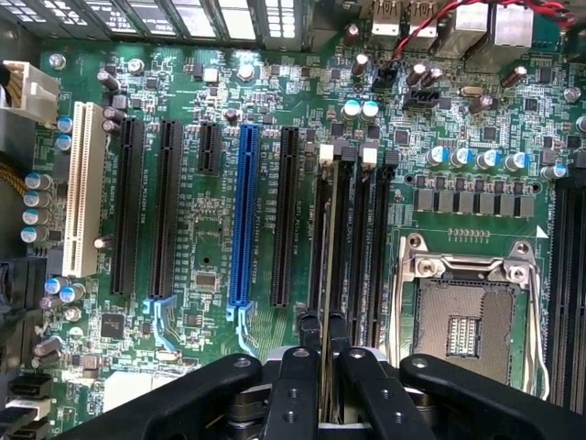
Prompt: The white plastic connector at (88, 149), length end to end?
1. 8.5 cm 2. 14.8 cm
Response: 1

